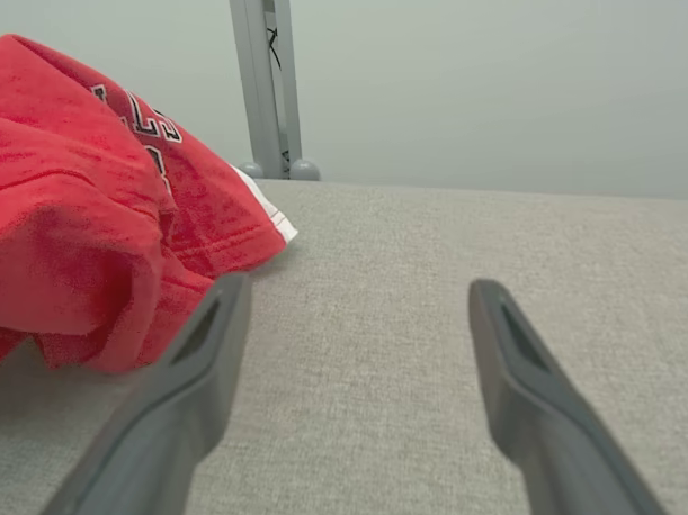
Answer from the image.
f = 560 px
**Question:** Ranking point (x=403, y=280) and point (x=278, y=84) by distance from the camera, which comes out farther?
**Answer:** point (x=278, y=84)

**Question:** Of point (x=587, y=55) and point (x=59, y=281), which has the smaller depth?
**Answer:** point (x=59, y=281)

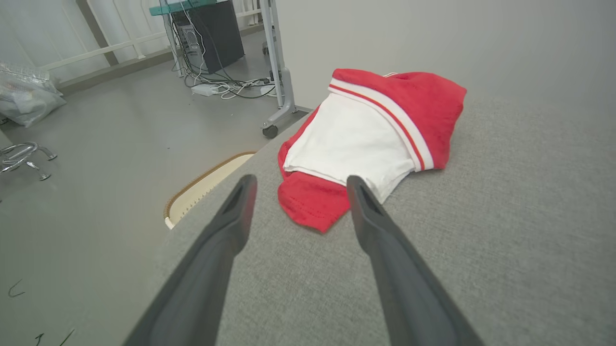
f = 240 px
**Question:** Ranking point (x=503, y=176) and point (x=566, y=206) by distance from the camera, which comes out farther?
**Answer:** point (x=503, y=176)

**Question:** Of the garment seen at (x=365, y=139) and point (x=294, y=22), which has the smaller depth?
**Answer:** the garment seen at (x=365, y=139)

